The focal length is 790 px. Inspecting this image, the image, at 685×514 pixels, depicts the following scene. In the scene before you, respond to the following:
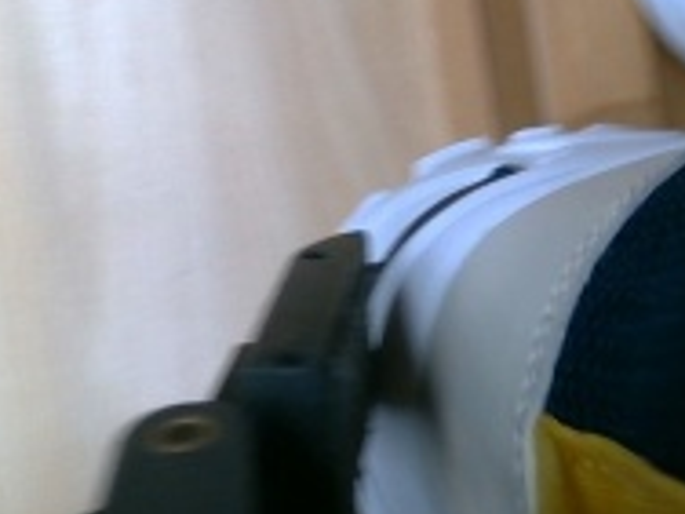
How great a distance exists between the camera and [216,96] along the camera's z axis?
1.121 feet

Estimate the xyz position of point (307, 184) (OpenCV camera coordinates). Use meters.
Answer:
(-0.014, -0.031, 0.341)

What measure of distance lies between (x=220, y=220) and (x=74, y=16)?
103mm

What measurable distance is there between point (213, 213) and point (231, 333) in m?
0.05

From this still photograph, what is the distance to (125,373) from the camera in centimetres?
34.9

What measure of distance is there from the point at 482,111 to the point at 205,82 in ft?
0.39

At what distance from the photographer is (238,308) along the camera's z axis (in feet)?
1.13

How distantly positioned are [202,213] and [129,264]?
37mm

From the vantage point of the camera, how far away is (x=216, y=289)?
0.35m

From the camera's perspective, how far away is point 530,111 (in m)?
0.33

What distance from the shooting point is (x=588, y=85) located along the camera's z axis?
0.484 feet

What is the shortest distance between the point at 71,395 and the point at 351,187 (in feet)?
0.48

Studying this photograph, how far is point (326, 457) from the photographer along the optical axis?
0.264 feet

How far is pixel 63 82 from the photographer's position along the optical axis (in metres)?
0.34

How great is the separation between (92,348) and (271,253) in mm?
84

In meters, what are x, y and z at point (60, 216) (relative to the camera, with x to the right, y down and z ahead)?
(-0.116, -0.017, 0.347)

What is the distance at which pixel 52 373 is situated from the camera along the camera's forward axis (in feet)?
1.15

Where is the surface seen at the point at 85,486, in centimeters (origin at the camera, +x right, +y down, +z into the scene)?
(-10.6, 9.7, 35.3)
